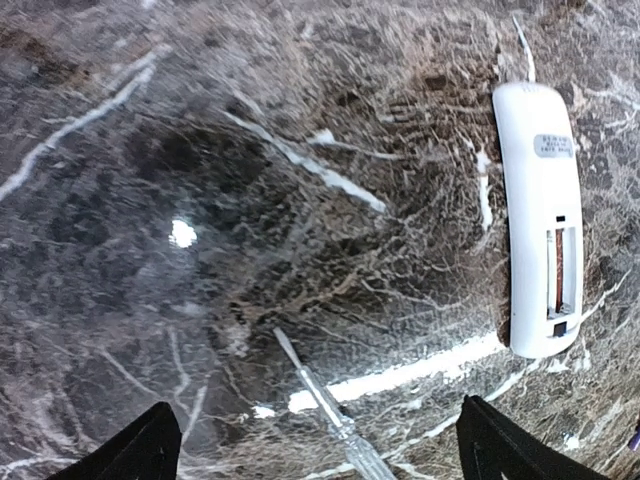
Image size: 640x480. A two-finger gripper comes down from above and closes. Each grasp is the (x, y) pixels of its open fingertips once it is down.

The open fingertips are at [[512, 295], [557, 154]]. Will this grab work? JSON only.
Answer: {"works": false, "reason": "too_narrow"}

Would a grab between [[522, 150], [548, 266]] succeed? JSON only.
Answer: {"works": false, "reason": "too_narrow"}

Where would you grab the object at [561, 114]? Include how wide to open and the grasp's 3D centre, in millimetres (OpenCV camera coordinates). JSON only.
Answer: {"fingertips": [[476, 228], [587, 215]], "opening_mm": 80, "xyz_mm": [117, -11, 150]}

